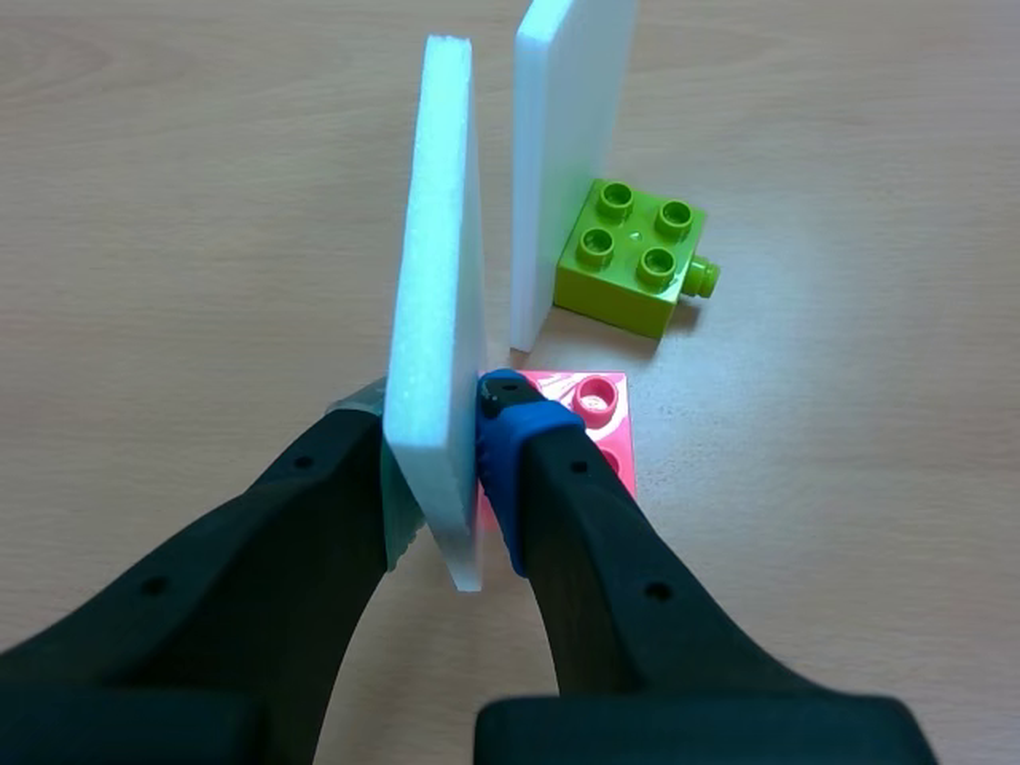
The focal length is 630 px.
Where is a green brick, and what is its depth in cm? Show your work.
Pixel: (630, 254)
Endpoints: (617, 327), (661, 198)
Size in the image = sqrt((661 - 617)^2 + (327 - 198)^2) = 136 px
Physical size ≈ 3.7 cm
Depth = focal length * physical size / size in the image = 630 * 3.7 / 136 = 17.1 cm
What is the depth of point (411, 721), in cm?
14.0
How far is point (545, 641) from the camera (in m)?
0.147
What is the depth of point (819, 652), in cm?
14.4
